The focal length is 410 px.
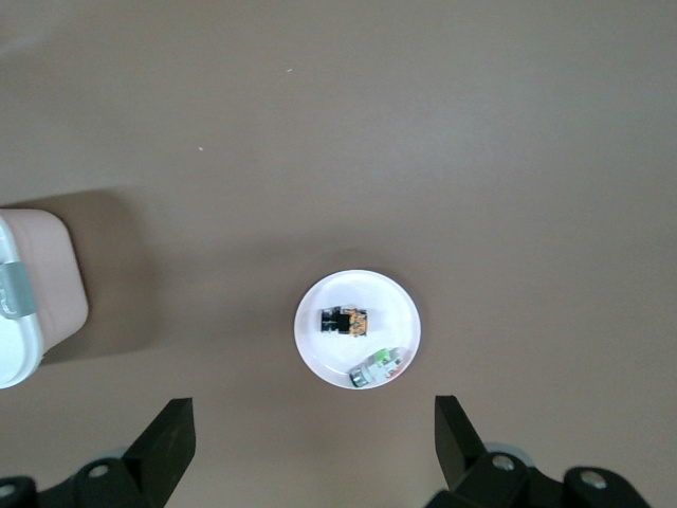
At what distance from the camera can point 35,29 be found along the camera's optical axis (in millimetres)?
574

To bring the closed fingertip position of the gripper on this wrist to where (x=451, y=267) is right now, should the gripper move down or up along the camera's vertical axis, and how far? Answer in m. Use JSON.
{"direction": "up", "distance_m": 0.043}

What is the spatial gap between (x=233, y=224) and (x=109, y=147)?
0.700 ft

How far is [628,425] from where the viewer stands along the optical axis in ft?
2.030

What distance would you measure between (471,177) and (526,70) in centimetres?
15.6

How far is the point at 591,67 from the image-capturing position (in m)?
0.538

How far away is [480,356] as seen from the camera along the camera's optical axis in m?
0.615

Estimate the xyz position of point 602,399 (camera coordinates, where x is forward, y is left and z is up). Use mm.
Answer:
(615, -396, -218)

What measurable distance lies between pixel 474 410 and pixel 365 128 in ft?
1.490

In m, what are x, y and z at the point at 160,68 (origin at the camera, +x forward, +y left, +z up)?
(0.572, 0.255, 0.264)

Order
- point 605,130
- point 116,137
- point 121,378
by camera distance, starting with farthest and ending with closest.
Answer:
point 121,378 > point 116,137 > point 605,130

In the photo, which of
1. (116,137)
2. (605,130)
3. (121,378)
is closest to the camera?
(605,130)

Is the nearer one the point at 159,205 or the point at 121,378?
the point at 159,205

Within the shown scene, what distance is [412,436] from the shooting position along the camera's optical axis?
25.38 inches

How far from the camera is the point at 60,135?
597mm

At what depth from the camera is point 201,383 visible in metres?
0.651

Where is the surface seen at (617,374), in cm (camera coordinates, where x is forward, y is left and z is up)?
(60.7, -41.3, -17.7)

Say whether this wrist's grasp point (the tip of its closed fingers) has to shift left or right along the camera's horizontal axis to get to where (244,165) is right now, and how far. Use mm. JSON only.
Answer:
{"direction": "left", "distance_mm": 128}

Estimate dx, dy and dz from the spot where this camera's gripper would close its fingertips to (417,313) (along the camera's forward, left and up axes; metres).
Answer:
(0.435, -0.122, -0.025)

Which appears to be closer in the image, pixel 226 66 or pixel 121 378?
pixel 226 66

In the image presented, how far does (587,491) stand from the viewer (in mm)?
91

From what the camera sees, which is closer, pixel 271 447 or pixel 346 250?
pixel 346 250

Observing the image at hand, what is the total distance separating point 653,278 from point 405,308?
355 millimetres

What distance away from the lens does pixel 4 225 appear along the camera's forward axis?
0.478 metres

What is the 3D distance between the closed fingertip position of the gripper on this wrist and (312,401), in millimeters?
512

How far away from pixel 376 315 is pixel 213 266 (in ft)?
0.839

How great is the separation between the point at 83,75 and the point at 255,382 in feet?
1.702
